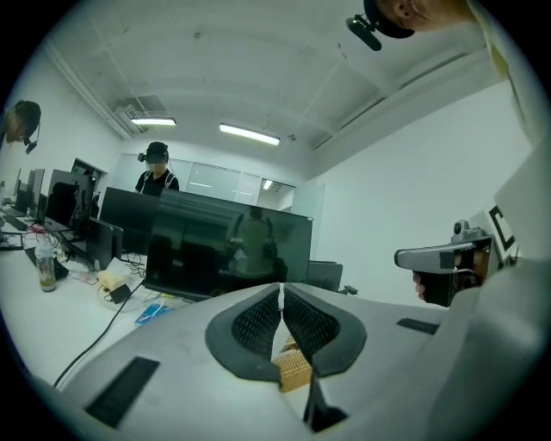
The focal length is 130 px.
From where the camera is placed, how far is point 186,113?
2228 millimetres

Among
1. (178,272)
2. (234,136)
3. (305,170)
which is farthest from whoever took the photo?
(305,170)

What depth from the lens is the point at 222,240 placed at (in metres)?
0.43

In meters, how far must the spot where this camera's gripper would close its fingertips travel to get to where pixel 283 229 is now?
0.40

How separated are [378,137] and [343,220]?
55.96 inches

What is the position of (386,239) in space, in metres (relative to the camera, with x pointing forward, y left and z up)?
(1.139, -1.169, -0.216)

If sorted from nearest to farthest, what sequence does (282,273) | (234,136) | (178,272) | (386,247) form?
(178,272)
(282,273)
(386,247)
(234,136)

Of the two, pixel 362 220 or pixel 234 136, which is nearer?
pixel 362 220

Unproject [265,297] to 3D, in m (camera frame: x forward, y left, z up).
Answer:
(0.084, 0.008, -0.056)

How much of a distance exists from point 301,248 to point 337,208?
1773mm

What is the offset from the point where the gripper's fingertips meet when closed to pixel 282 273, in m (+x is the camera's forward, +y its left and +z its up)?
(0.369, -0.013, -0.154)

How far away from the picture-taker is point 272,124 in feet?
8.64

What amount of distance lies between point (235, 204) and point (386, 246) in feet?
4.95

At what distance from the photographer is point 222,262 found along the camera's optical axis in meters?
0.41

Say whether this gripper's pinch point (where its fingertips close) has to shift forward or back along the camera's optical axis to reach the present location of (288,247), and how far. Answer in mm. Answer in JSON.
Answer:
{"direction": "forward", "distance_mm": 394}

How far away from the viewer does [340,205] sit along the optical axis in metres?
1.96

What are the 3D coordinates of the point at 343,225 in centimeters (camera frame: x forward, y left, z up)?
(182.1, -98.2, -8.2)

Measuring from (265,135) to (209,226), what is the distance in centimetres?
237.2

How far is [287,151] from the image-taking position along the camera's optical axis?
3.14 m

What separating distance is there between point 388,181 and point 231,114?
326.2 centimetres

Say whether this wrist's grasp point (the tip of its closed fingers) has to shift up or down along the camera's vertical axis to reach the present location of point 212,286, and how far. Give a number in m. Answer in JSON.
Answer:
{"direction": "down", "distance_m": 0.175}

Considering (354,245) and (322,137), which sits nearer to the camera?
(354,245)

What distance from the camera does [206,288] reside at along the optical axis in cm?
38.1

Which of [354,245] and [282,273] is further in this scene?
[354,245]

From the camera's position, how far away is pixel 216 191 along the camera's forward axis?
2.68m

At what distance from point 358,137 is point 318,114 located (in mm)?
1004

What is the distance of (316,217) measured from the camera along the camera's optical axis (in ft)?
7.88
